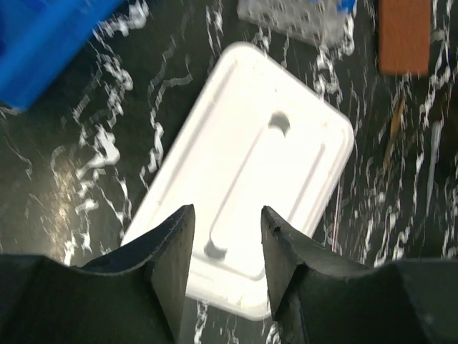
From the fingertips, the distance to the white tray seen at (250, 165) comes to 8.2 in.
The arm's lateral step to align the jaws with the blue bin seen at (50, 36) is 5.4 in left.
The gripper's remaining advance to be level with the blue bin seen at (50, 36) is 5.3 in.
